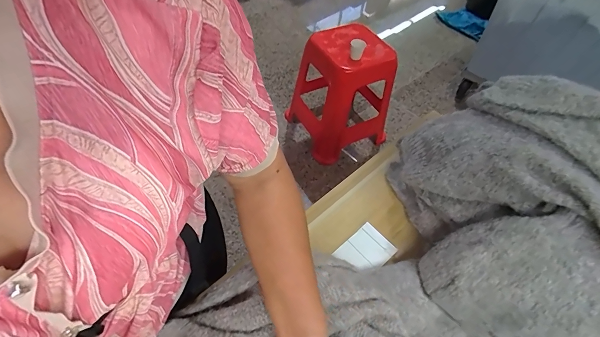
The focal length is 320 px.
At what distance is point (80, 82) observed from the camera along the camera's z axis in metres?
0.172

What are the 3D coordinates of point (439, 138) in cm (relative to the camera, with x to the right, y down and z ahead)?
(23.9, -5.1, 55.6)

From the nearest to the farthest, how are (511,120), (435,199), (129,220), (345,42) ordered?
(129,220)
(511,120)
(435,199)
(345,42)

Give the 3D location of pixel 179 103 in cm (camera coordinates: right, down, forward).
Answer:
(-8.4, -4.5, 22.5)

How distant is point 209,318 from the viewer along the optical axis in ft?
1.347

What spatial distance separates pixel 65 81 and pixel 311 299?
0.294 metres

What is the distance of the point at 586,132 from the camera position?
1.453 feet

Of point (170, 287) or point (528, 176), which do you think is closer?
point (170, 287)

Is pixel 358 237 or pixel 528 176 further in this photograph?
pixel 358 237

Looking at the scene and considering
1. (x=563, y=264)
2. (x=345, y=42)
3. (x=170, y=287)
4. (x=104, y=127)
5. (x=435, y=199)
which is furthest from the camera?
(x=345, y=42)

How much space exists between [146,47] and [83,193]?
98mm

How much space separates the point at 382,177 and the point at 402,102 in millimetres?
1372

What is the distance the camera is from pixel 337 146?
1.568 m

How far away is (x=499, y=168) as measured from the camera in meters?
0.467

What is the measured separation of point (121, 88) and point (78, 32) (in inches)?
1.48

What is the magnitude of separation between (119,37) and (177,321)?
1.166ft

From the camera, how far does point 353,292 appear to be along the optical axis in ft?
1.359

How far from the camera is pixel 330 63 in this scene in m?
1.288

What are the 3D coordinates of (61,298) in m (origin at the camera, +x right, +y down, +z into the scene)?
(-0.174, 0.094, 0.236)

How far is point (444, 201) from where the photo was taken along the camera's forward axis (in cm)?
55.2

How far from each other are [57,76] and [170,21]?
6.7 centimetres

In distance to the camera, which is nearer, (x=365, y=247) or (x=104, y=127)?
(x=104, y=127)

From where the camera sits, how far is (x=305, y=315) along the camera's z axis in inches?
13.54
